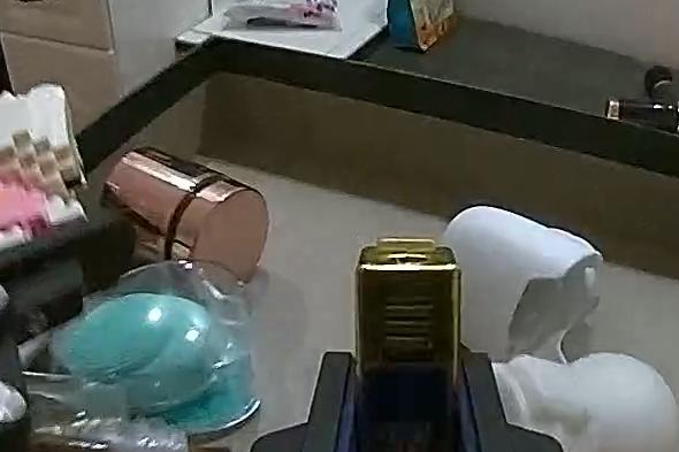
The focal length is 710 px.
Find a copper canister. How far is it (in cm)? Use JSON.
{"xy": [193, 212], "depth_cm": 24.2}
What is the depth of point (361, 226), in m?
0.305
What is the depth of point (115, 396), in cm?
19.1
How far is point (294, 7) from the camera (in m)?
1.138
